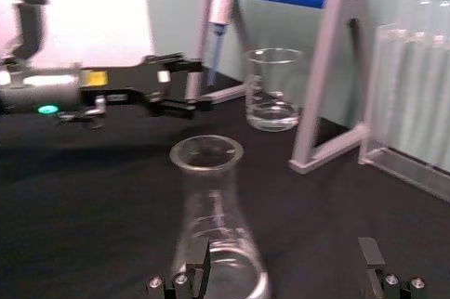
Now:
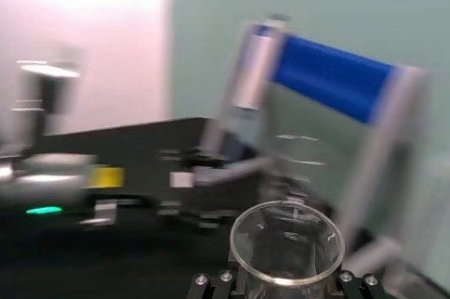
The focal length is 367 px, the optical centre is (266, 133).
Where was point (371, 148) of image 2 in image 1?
[324, 24]
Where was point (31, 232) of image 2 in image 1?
[42, 151]
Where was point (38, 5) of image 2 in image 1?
out of view
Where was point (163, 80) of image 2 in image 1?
[149, 38]
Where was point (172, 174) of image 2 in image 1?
[154, 71]
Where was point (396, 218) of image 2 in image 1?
[363, 101]
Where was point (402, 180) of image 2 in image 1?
[361, 60]
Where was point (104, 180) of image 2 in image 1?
[95, 77]
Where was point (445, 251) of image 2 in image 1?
[408, 121]
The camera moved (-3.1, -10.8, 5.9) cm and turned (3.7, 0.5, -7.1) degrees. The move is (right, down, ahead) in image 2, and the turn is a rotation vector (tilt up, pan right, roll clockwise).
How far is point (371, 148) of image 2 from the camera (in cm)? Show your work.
Same point in image 1: (324, 24)
Lens distortion: small
With the camera's turn undone = (324, 24) rotated by (-3.7, -0.5, 7.1) degrees = (331, 57)
Disparity in y = 57 - 148 = -91 px
Pixels from centre = 57 - 133 = -76 px
Depth = (focal length * move down - pixels from centre * move ahead) / disparity = (367 * (-10.8) - (-76) * 5.9) / (-91) = (-3963.6 - (-448.4)) / (-91) = -3515.2 / (-91) = 38.6 cm
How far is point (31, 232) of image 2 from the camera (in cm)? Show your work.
Same point in image 1: (42, 151)
Lens distortion: small
With the camera's turn undone = (42, 151) rotated by (-3.7, -0.5, 7.1) degrees = (35, 147)
Disparity in y = 147 - 232 = -85 px
Pixels from centre = 147 - 133 = 14 px
Depth = (focal length * move down - pixels from centre * move ahead) / disparity = (367 * (-10.8) - 14 * 5.9) / (-85) = (-3963.6 - 82.6) / (-85) = -4046.2 / (-85) = 47.6 cm
